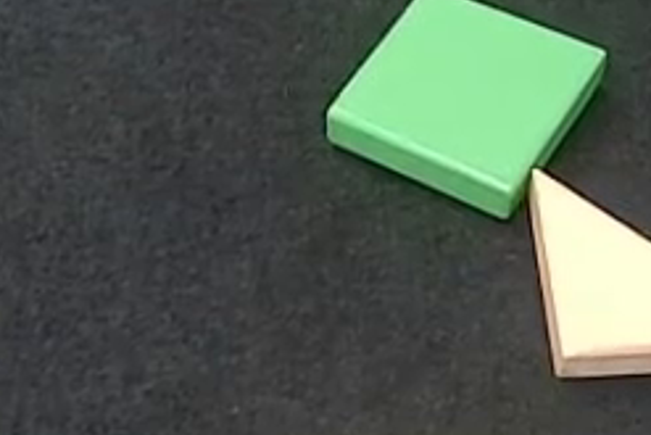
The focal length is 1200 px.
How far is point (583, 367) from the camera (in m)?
0.18
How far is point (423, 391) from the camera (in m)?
0.18
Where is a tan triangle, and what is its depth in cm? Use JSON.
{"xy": [631, 309], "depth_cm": 18.0}
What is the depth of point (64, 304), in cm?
19.9
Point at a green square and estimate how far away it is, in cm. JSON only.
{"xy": [473, 90], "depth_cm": 20.3}
